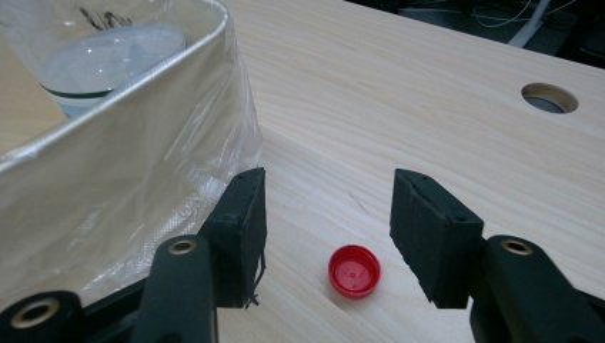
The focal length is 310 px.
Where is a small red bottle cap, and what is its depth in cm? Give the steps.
Position in the image: (354, 267)
Endpoints: (334, 252), (371, 289)
Apparent size = sqrt((371 - 334)^2 + (289 - 252)^2) = 52 px
Actual size: about 3.2 cm
Depth = focal length * actual size / apparent size = 310 * 3.2 / 52 = 19.1 cm
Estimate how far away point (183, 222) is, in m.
0.134
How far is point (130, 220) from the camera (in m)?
0.120
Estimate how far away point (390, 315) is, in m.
0.188
